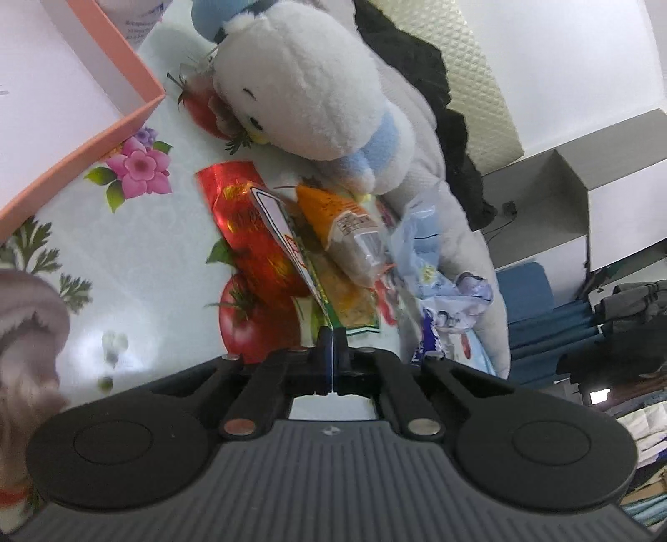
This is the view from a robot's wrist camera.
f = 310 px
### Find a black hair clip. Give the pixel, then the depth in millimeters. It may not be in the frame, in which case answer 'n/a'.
n/a

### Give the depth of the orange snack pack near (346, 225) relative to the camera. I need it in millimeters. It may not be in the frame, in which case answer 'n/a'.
Somewhere near 206 mm.

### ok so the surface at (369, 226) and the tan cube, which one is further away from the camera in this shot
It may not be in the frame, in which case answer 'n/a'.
n/a

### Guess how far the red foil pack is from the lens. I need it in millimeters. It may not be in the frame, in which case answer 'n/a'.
It's about 174 mm away.

